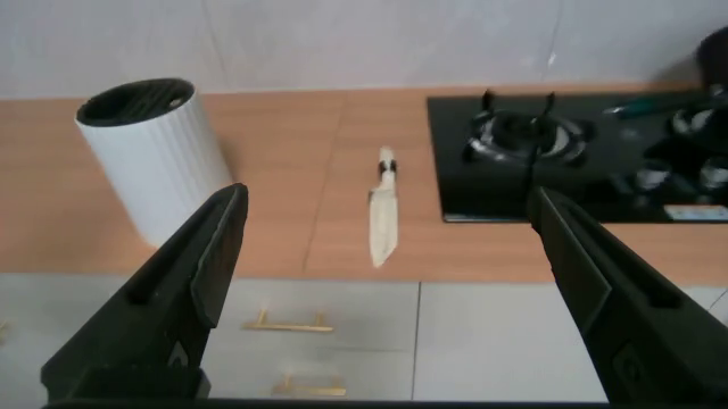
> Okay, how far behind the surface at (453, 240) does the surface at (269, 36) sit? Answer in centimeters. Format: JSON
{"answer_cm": 33.8}
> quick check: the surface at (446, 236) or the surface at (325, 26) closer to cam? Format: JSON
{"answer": "surface at (446, 236)"}
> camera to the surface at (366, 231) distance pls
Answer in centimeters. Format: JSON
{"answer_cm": 54.0}
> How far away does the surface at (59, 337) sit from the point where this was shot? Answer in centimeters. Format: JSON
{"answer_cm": 72.9}
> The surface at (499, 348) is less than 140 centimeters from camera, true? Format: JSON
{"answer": true}
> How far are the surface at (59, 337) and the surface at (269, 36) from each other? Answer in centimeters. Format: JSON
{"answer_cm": 76.9}
